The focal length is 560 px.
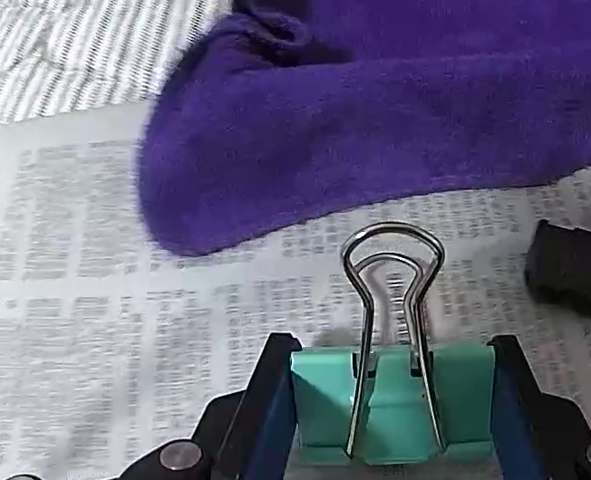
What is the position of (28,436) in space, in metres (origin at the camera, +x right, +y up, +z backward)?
(-0.076, -0.054, -0.136)

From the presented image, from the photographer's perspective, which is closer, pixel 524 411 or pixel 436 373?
pixel 524 411

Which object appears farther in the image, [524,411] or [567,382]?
[567,382]

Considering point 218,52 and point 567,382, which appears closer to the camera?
point 567,382

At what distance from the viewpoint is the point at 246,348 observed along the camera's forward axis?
0.470 feet

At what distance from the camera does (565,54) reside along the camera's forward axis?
0.133m

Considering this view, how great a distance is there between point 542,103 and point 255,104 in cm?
7.7

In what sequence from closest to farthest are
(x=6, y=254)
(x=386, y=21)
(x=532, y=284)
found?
(x=532, y=284)
(x=6, y=254)
(x=386, y=21)

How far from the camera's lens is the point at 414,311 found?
0.131m

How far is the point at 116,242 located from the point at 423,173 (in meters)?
0.095

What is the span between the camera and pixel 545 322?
13.3 cm

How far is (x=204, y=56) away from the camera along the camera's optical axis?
0.148m

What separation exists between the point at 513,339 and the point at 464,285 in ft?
0.124

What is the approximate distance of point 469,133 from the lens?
0.475 feet

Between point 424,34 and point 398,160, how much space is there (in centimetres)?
7.0

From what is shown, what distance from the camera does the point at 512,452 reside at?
0.279ft

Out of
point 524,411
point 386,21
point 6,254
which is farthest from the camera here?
point 386,21

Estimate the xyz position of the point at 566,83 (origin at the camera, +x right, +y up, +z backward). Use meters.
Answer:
(0.073, 0.042, -0.133)

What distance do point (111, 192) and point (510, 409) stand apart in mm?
139

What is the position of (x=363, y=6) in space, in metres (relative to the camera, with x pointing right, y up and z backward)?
(0.025, 0.093, -0.206)

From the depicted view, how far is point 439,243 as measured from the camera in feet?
0.491

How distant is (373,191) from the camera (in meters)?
0.157

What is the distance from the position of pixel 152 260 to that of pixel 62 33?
148 millimetres
